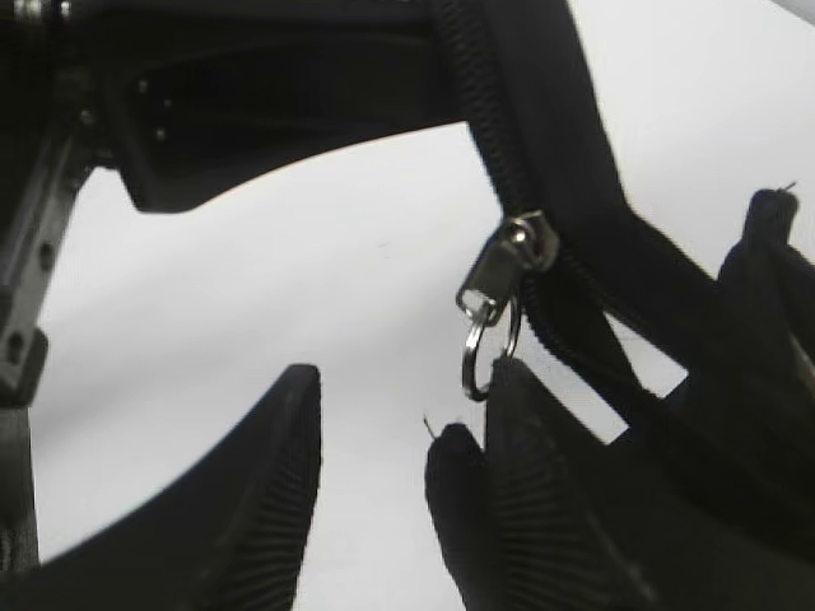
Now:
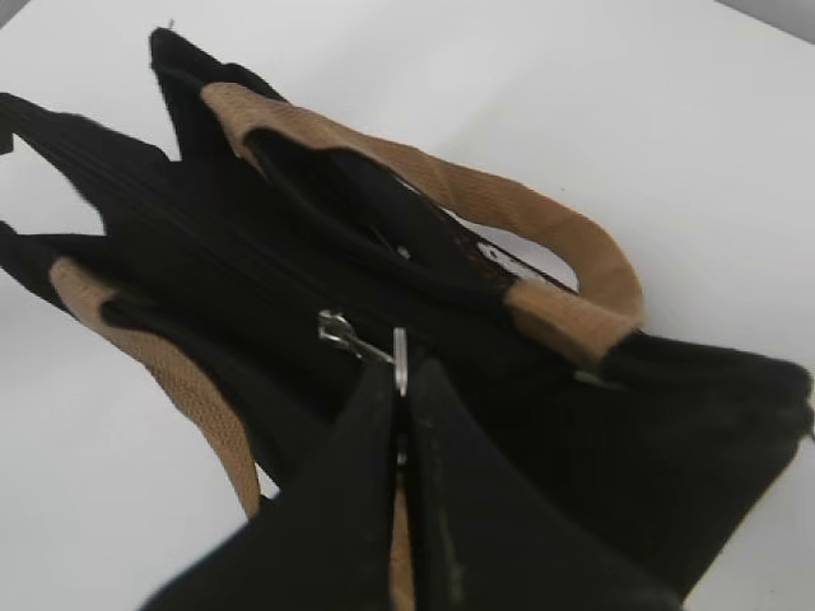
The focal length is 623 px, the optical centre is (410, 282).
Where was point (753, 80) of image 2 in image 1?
out of view
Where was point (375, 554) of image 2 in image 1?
on the gripper
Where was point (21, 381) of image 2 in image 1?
[200, 445]
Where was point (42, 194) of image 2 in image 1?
[272, 234]
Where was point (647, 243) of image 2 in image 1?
out of view
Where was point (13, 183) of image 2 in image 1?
[241, 212]
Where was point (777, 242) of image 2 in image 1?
out of view
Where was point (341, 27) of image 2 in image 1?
[686, 153]
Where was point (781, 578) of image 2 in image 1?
out of view
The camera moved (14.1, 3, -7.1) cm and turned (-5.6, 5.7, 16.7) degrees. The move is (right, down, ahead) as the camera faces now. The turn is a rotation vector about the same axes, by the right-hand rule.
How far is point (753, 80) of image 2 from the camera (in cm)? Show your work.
Same point in image 1: out of view, so can't triangulate
Estimated depth: about 32.6 cm
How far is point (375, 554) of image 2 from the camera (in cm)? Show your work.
Same point in image 1: it moves with the camera, so can't triangulate
Estimated depth: about 6.3 cm
